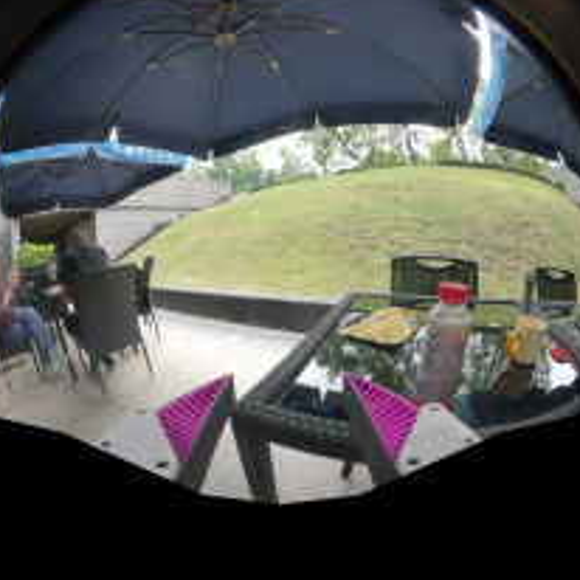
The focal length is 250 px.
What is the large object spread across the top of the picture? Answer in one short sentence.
It is a dark blue patio umbrella.
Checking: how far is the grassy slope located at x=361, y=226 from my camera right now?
Roughly 12.7 ft.
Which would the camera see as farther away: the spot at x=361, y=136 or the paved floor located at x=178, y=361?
The spot at x=361, y=136.
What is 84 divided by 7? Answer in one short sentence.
84 divided by 7 is 12.
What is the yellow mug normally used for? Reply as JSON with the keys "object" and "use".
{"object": "yellow mug", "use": "holding drinks"}
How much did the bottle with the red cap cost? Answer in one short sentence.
I can't tell from the photo how much the bottle cost.
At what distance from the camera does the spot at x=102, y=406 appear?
Roughly 3.6 ft.
